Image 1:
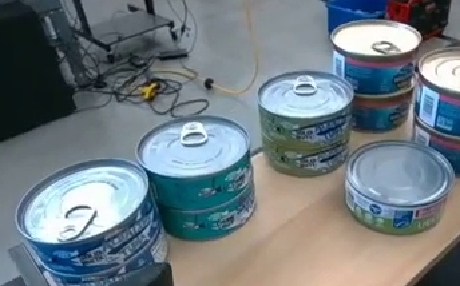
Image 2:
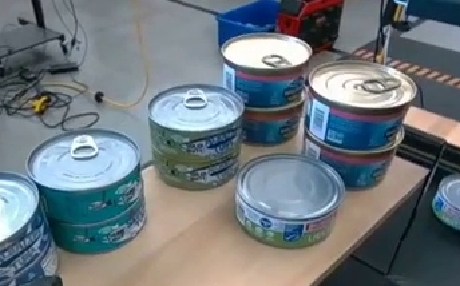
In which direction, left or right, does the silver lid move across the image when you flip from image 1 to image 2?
left
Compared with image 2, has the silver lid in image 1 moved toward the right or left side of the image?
right
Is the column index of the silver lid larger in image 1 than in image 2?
yes
